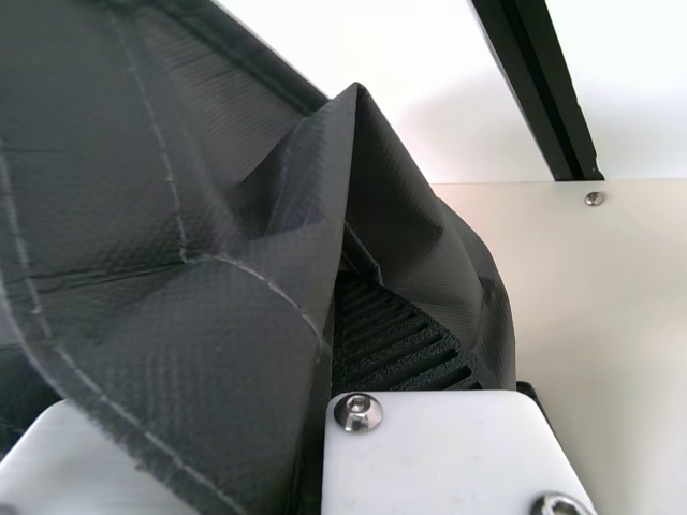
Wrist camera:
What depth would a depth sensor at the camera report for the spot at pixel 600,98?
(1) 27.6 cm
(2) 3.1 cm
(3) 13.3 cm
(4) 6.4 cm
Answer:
(1) 27.6 cm
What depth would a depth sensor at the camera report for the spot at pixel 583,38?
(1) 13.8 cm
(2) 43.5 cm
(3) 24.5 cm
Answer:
(3) 24.5 cm
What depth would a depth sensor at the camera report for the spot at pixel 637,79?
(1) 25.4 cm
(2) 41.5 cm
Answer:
(1) 25.4 cm
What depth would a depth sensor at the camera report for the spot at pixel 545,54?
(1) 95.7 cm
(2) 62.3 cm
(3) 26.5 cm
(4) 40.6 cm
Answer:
(3) 26.5 cm
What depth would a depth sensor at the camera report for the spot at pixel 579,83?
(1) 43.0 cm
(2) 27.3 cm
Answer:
(2) 27.3 cm
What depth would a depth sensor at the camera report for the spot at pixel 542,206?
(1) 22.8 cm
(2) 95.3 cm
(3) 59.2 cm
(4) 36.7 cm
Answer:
(4) 36.7 cm
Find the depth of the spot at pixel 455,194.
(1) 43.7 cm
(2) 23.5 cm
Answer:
(1) 43.7 cm
